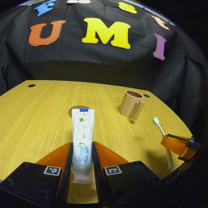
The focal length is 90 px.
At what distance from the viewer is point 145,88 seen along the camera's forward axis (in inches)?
29.81

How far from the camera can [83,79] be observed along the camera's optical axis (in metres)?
0.63

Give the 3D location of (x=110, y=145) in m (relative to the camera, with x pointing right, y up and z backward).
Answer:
(0.022, -0.122, -0.221)

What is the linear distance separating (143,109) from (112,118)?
0.680 ft

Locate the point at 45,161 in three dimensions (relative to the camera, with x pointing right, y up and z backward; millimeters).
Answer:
(-61, -75, -68)

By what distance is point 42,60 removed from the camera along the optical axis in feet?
1.54

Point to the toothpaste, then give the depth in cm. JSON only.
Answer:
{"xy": [82, 136], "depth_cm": 12.4}

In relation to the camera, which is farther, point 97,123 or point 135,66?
point 135,66

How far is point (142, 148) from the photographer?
22.7 centimetres

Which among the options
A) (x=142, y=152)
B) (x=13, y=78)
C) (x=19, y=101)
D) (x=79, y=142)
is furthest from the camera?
(x=13, y=78)

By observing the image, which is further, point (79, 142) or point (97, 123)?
point (97, 123)

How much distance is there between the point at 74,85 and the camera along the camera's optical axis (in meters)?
0.56

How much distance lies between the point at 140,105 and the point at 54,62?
59.5cm

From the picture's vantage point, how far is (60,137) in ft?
0.67

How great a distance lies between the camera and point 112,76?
657mm

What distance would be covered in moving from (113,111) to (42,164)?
1.071ft

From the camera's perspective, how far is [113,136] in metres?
0.25

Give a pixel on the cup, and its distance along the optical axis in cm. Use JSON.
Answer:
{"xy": [131, 104], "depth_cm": 32.7}

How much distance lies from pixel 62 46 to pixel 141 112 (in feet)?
2.12
